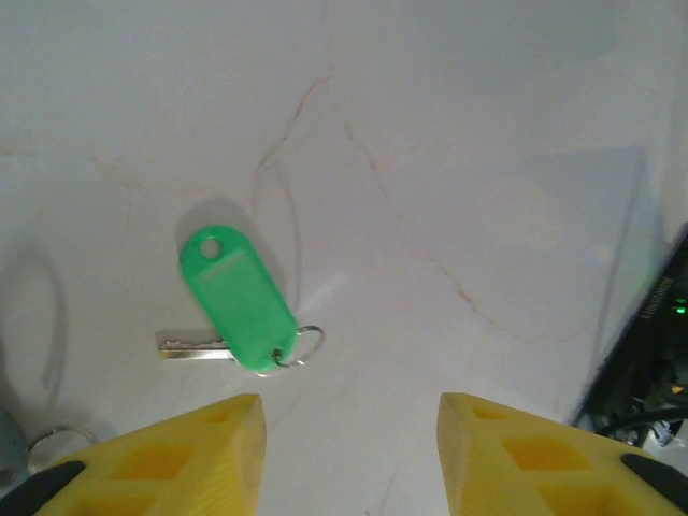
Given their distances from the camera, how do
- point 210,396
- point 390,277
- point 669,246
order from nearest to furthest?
1. point 210,396
2. point 390,277
3. point 669,246

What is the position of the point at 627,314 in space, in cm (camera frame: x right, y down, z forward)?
(18.8, 3.8, 27.8)

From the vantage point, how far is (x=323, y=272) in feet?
0.483

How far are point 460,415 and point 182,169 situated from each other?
0.315ft

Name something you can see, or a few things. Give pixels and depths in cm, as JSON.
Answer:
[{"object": "green tag", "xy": [239, 300], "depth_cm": 12.9}]

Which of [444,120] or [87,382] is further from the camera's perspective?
[444,120]

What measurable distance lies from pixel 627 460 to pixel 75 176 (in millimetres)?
128

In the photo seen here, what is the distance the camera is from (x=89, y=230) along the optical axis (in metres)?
0.108

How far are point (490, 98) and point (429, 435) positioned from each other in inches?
5.98

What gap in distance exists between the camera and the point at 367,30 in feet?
0.494

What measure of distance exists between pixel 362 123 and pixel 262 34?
0.144 ft

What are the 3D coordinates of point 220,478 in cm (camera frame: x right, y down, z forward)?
(-2.0, 3.5, 6.6)

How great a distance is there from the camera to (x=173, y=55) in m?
0.116

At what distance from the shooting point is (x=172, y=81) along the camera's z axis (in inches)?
4.58

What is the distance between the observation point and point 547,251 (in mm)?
222

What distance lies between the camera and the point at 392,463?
17.2cm

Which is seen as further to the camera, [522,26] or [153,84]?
[522,26]

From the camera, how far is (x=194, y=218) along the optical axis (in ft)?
0.401
